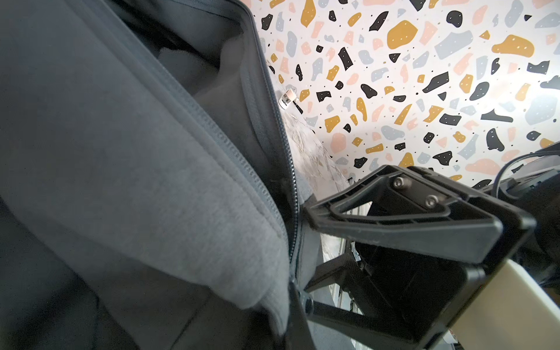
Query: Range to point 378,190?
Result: about 12.4cm
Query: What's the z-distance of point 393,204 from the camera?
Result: about 11.8cm
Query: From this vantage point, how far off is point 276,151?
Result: about 10.1cm
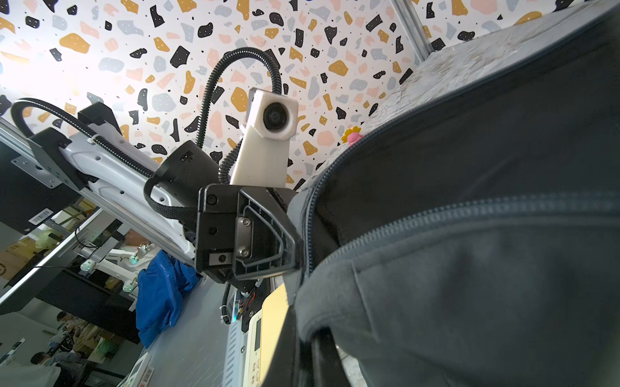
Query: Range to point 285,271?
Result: about 12.3cm
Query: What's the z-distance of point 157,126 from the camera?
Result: about 64.3cm
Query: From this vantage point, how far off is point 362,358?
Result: about 8.0cm
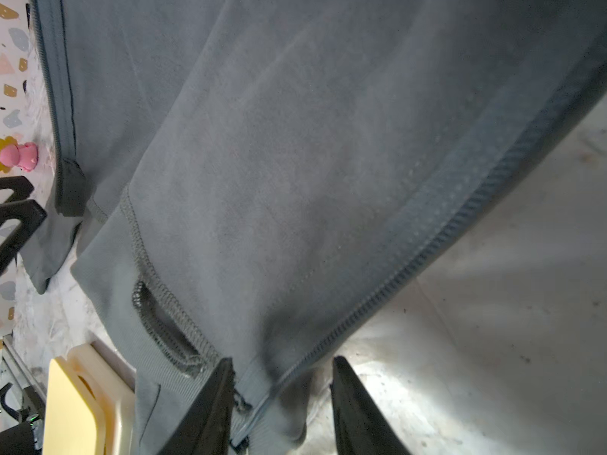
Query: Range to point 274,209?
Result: about 9.9cm
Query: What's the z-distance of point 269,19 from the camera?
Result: about 10.2cm
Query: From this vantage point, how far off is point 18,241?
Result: about 16.6cm
